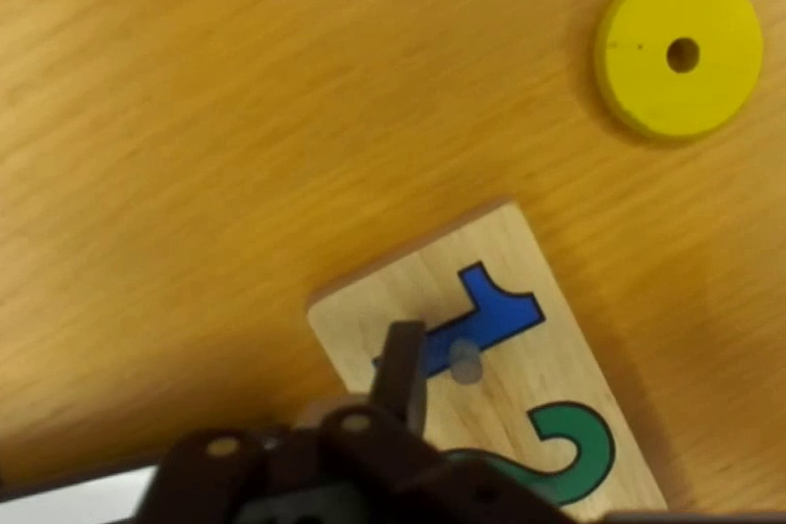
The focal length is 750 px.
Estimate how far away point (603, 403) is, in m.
0.18
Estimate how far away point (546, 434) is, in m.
0.18
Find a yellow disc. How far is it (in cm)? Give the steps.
Location: (680, 41)
Edges: (596, 52), (762, 52)
Size in pixels = 762 - 596 = 166 px
Actual size ~ 3.7 cm
Depth = focal length * actual size / size in pixels = 750 * 3.7 / 166 = 16.7 cm
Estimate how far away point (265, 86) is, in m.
0.17
